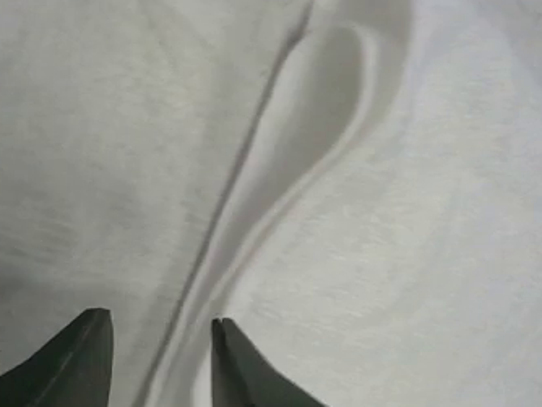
What depth would a depth sensor at the camera report for point x=93, y=138 in centimeters?
Answer:
Roughly 15cm from the viewpoint.
What's the length of the vector from point x=13, y=222 to point x=125, y=269 in centimeters?
Answer:
Around 4cm, point to point.
If I'm looking through this camera, how far away is point x=36, y=312 in centimeters?
Answer:
I'd estimate 15cm.
how far is point x=93, y=138 from point x=36, y=312 in real life
(in centimeters)
Answer:
5cm
What's the camera's distance to point x=403, y=146 in centimeters?
Answer:
I'd say 22cm.
Is point x=125, y=269 further back in the scene than point x=13, y=222?
Answer:
Yes
From this vantage point, how far off is point x=299, y=149 in centimeters?
Answer:
Estimated at 20cm.
